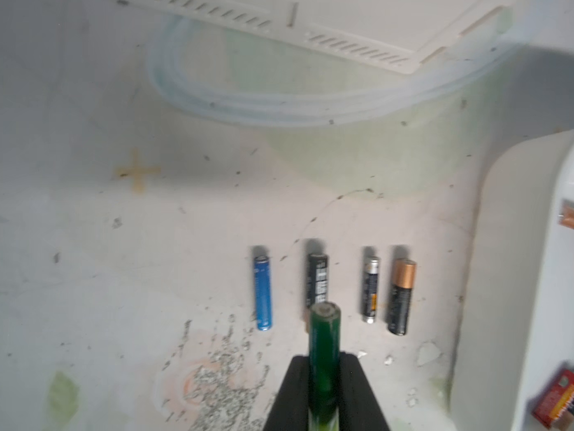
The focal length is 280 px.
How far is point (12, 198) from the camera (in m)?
0.151
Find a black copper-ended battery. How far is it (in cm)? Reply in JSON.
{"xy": [404, 270], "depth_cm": 19.0}
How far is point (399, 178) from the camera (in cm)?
19.5
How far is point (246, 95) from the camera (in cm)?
16.9
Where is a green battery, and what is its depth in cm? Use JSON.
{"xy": [325, 311], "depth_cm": 8.5}
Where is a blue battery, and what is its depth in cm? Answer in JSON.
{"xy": [262, 261], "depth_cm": 17.6}
